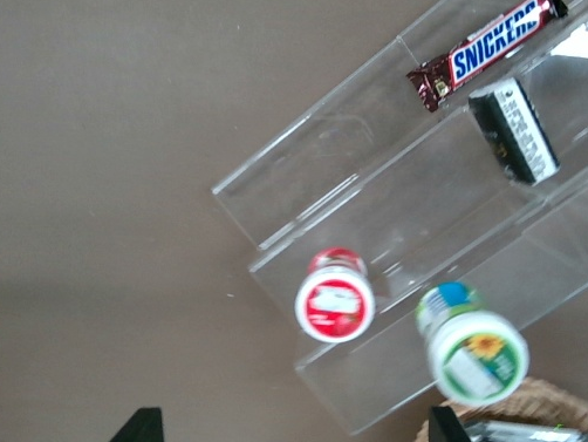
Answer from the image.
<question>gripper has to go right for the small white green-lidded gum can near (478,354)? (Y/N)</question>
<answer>Y</answer>
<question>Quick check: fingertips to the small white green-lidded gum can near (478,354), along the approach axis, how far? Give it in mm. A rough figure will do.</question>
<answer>105 millimeters</answer>
